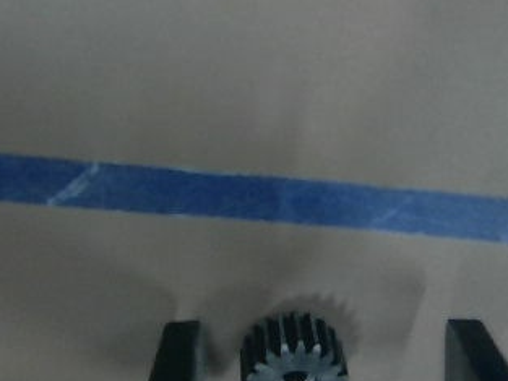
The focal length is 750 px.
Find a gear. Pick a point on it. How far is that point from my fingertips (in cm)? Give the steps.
Where the fingertips would meet: at (322, 361), depth ~ 16.0 cm
Gear: at (294, 363), depth ~ 14.8 cm
Forward = object depth - fingertip depth = 14.8 - 16.0 = -1.2 cm
Right of the fingertips ~ -0.6 cm
Down from the fingertips ~ -0.4 cm
Total distance = sqrt(forward**2 + right**2 + down**2) = sqrt((-1.2)**2 + (-0.6)**2 + (-0.4)**2) = 1.4 cm
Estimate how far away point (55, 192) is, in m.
0.143
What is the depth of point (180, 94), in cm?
13.9
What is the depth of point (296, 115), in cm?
14.2
